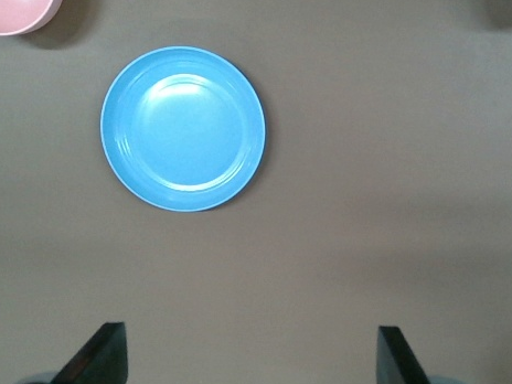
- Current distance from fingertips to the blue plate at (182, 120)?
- 41.1 centimetres.
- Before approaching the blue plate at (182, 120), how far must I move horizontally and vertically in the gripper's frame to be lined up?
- 11.3 centimetres left and 9.1 centimetres up.
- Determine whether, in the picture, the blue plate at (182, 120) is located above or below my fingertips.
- Above.
